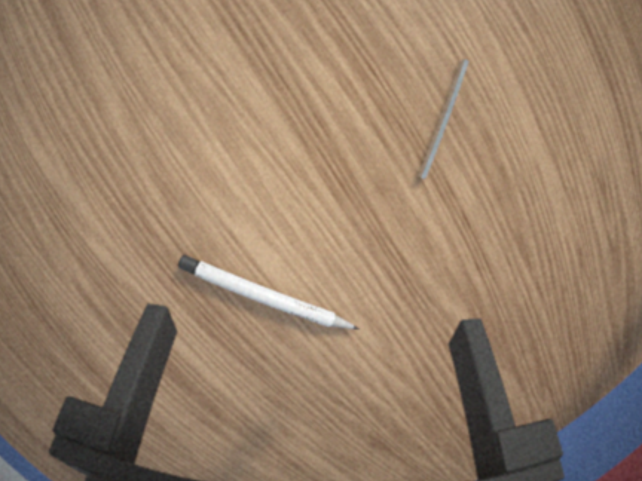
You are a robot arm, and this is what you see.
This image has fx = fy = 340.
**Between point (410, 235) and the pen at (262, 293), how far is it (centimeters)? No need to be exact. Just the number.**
8

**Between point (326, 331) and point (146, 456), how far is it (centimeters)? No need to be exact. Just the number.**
22

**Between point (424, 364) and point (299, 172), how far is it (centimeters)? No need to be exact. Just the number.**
14

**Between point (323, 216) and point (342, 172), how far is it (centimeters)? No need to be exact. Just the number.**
2

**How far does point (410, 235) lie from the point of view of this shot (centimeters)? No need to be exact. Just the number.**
17

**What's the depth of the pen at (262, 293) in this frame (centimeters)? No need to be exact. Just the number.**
17

